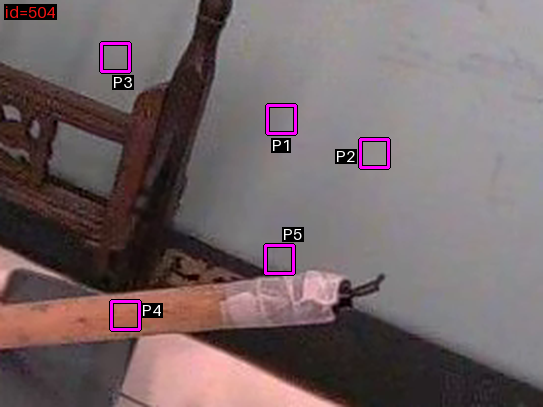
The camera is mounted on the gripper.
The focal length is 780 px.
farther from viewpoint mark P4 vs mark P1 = Mark P1.
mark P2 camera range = 41.8cm.
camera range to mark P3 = 44.1cm.
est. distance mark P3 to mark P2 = 15.6cm.
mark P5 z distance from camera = 45.9cm.
